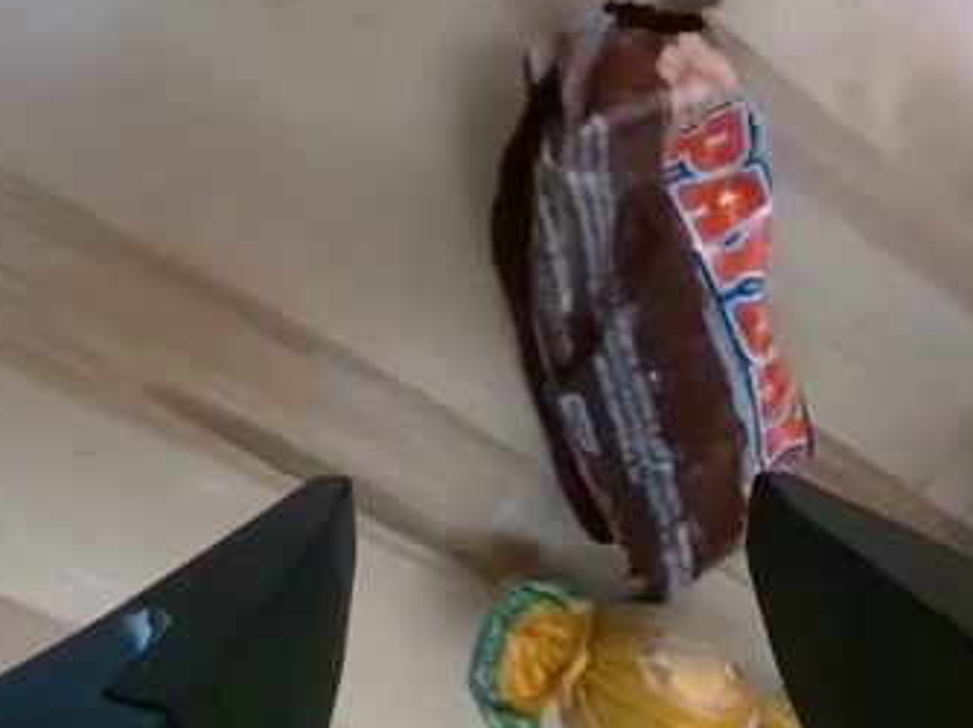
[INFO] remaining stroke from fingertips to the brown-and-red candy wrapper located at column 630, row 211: 0.04 m
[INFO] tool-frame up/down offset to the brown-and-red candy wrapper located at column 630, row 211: 0.03 m up
